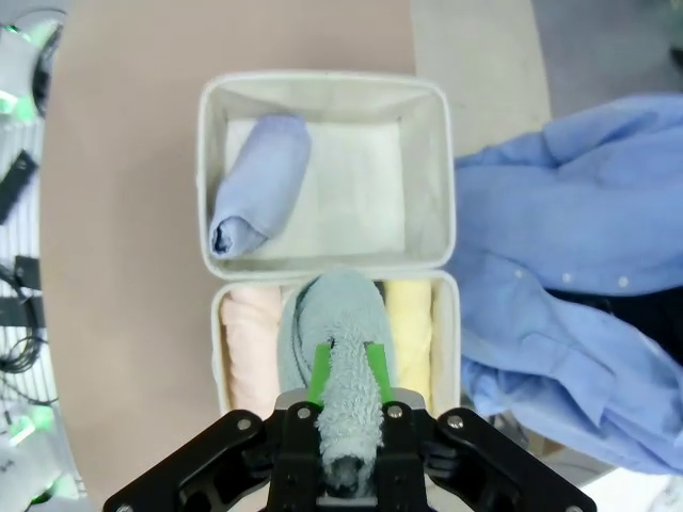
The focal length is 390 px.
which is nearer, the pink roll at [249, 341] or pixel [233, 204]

pixel [233, 204]

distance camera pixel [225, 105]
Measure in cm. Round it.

44

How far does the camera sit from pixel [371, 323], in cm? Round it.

16

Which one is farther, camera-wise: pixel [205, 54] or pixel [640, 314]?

pixel [205, 54]

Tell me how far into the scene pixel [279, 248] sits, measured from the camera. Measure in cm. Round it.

53

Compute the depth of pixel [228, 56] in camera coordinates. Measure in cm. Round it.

50

